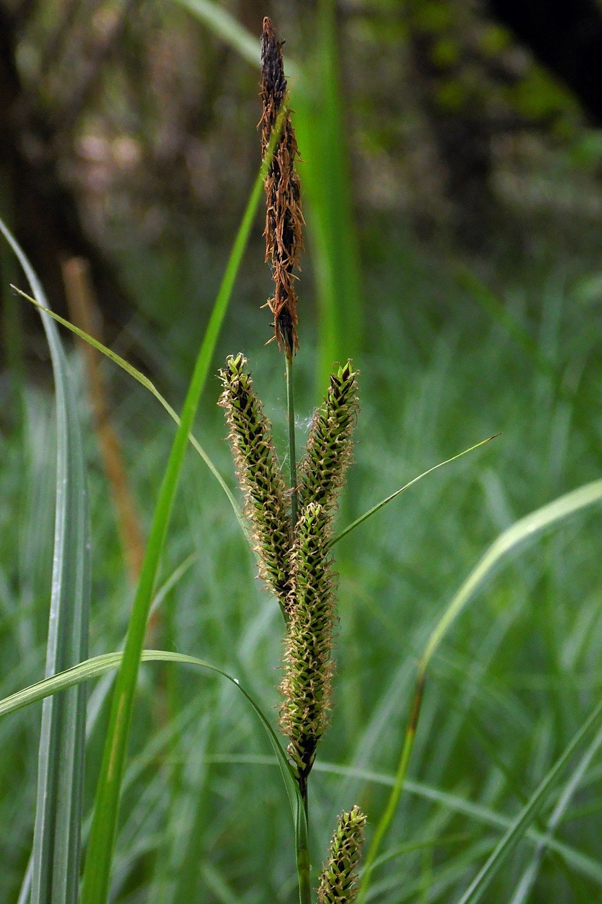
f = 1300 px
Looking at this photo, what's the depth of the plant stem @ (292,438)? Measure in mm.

roughly 159 millimetres

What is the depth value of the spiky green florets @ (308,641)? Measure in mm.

roughly 166 millimetres

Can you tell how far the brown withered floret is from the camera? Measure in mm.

roughly 159 millimetres

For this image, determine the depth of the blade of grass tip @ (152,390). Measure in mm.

roughly 172 millimetres

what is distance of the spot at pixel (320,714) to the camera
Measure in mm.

roughly 168 millimetres

